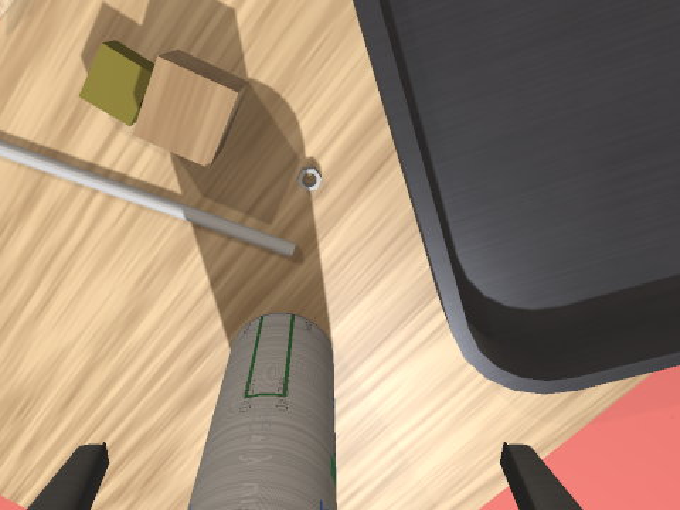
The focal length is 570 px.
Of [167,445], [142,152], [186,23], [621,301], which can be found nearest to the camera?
[186,23]

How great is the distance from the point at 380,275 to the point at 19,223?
176mm

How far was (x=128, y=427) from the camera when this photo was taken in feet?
1.039

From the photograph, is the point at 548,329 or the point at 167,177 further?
the point at 548,329

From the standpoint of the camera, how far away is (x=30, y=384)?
0.304 meters

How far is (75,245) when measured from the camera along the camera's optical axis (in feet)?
0.891

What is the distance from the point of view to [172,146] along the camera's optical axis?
0.221 meters

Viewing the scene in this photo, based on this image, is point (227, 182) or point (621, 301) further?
point (621, 301)

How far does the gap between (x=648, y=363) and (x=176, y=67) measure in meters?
0.239

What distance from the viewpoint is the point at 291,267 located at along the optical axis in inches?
10.98

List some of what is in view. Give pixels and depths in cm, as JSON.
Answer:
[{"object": "can", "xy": [272, 422], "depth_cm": 21.0}, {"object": "block", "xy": [118, 81], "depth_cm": 22.6}, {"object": "cube", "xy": [189, 106], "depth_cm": 21.5}, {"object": "nut", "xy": [313, 184], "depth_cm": 25.9}]

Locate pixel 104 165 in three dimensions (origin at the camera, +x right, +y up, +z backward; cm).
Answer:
(-10.8, 4.1, -25.6)

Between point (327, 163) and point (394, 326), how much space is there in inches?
3.59

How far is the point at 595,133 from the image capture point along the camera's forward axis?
0.253 m

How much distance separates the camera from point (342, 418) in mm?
317

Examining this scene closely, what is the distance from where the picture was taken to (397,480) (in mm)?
336

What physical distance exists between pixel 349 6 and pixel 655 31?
0.402 ft

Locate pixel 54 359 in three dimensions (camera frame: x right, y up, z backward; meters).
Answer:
(-0.152, -0.055, -0.298)
